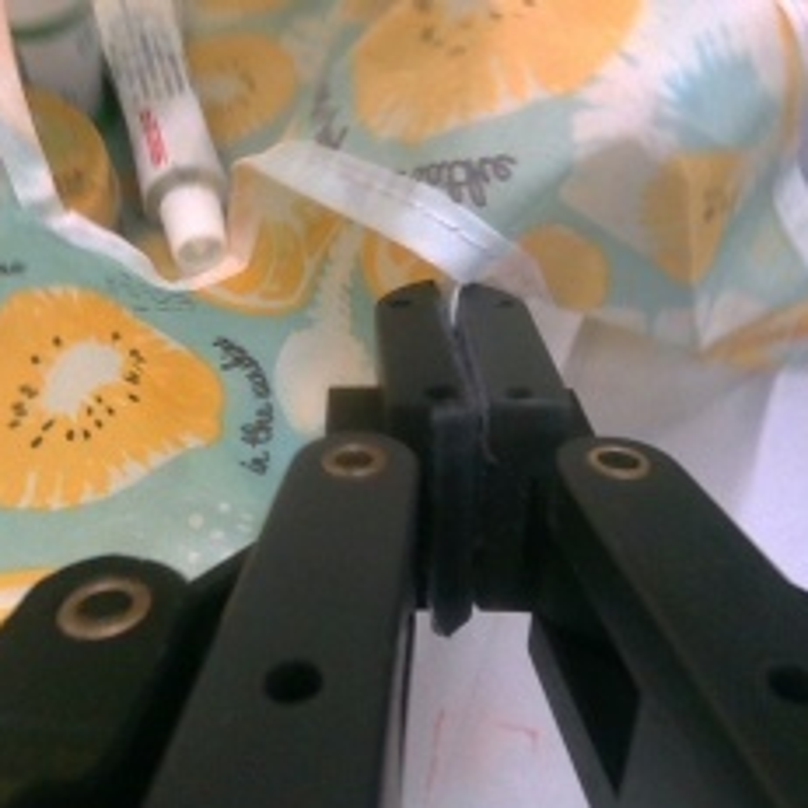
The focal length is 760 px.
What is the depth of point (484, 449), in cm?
9.2
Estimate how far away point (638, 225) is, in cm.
15.3
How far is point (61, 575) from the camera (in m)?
0.067
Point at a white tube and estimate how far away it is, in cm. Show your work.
Pixel: (155, 120)
Edges: (133, 142), (204, 122)
Span in the image = sqrt((204 - 133)^2 + (142 - 122)^2) = 74 px
True span: about 1.8 cm
Distance from the camera = focal length * true span / span in the image = 760 * 1.8 / 74 = 18.5 cm
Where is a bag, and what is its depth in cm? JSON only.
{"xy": [71, 397], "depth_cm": 17.0}
